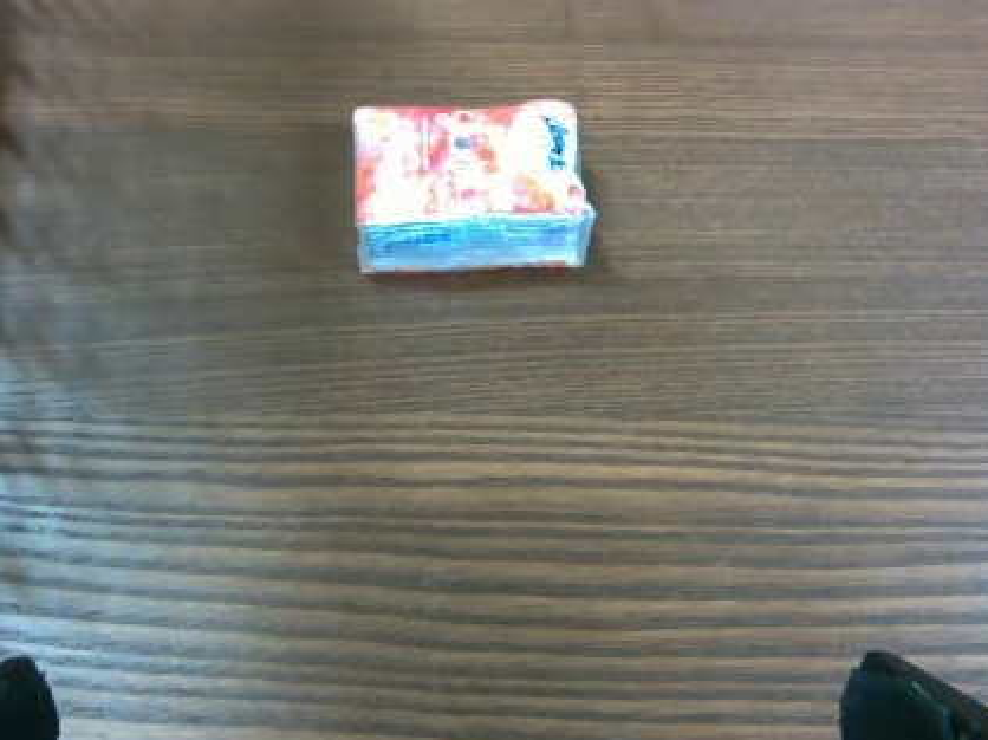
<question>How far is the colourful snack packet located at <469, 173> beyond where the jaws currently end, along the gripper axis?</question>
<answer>7in</answer>
